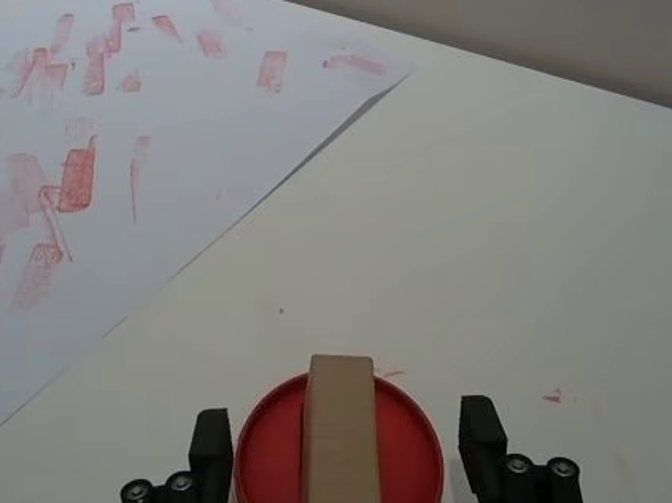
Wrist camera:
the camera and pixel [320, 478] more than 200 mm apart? Nope
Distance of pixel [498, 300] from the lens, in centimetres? 26.0 cm
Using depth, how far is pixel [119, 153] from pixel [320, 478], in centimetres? 20.2 cm
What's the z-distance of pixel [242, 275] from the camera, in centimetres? 25.3 cm
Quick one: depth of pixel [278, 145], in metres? 0.307 m
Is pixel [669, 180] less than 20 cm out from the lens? Nope
